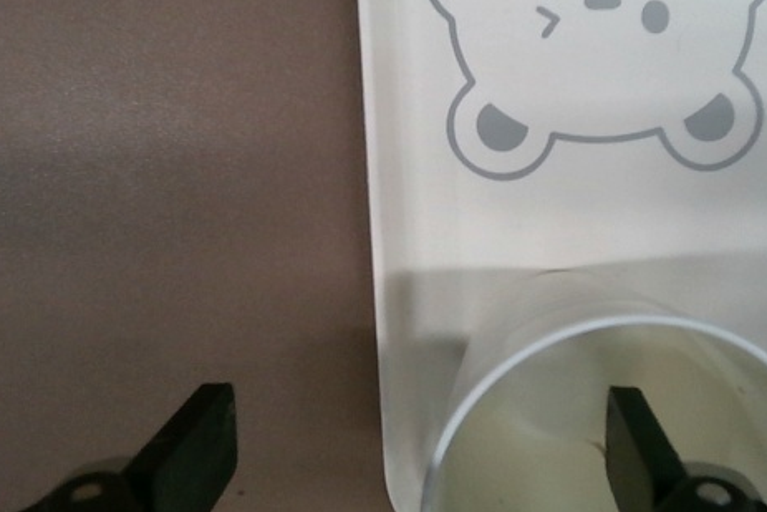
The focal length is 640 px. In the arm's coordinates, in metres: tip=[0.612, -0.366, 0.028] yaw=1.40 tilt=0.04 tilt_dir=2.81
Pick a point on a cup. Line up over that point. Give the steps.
Cup: pixel (516, 491)
Going straight down, the gripper lands at: (420, 422)
Offset right in the picture ≈ 0.026 m
Offset up in the picture ≈ -0.027 m
Picture right, in the arm's axes = (cos(yaw), sin(yaw)) = (cos(1.40), sin(1.40)) = (0.170, 0.985)
Picture up, in the arm's axes = (-sin(yaw), cos(yaw)) = (-0.985, 0.170)
Move = offset right × picture right + offset up × picture up = 0.026 × (0.170, 0.985) + (-0.027) × (-0.985, 0.170) = (0.031, 0.021) m
Target = tip + move = (0.612, -0.366) + (0.031, 0.021) = (0.643, -0.345) m
Length of the move = √(0.031² + 0.021²) = 0.037 m
Lined up already (within 0.02 m)? 0.037 ≥ 0.02, so no
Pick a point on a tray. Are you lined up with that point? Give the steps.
Tray: pixel (675, 27)
Going straight down, the gripper lands at: (420, 422)
Offset right in the picture ≈ 0.076 m
Offset up in the picture ≈ 0.105 m
Picture right, in the arm's axes = (cos(yaw), sin(yaw)) = (cos(1.40), sin(1.40)) = (0.170, 0.985)
Picture up, in the arm's axes = (-sin(yaw), cos(yaw)) = (-0.985, 0.170)
Move = offset right × picture right + offset up × picture up = 0.076 × (0.170, 0.985) + 0.105 × (-0.985, 0.170) = (-0.091, 0.093) m
Target = tip + move = (0.612, -0.366) + (-0.091, 0.093) = (0.521, -0.273) m
Length of the move = √((-0.091)² + 0.093²) = 0.130 m
Lined up (within 0.02 m)? 0.130 ≥ 0.02, so no
